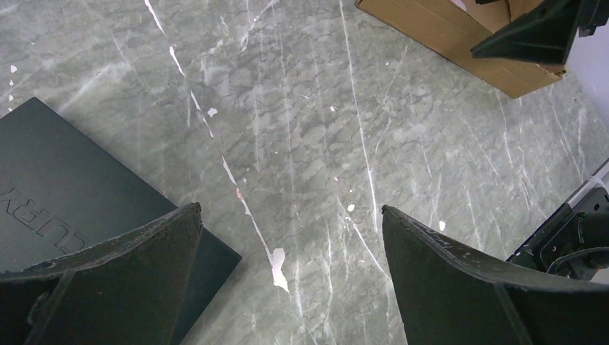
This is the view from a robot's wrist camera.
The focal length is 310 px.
pixel [548, 60] camera depth (centimeters) ... 29.4
camera range to pixel [296, 209] (centimeters) ... 25.5
line length pixel [212, 50] to pixel [329, 300] (centimeters) ... 22.8
pixel [329, 300] distance from lens (centimeters) ... 24.6
camera range to pixel [246, 158] (centimeters) ... 25.0
more distant of pixel [212, 50] / pixel [195, 287] ... pixel [212, 50]
pixel [38, 44] distance to camera (centimeters) ... 21.1
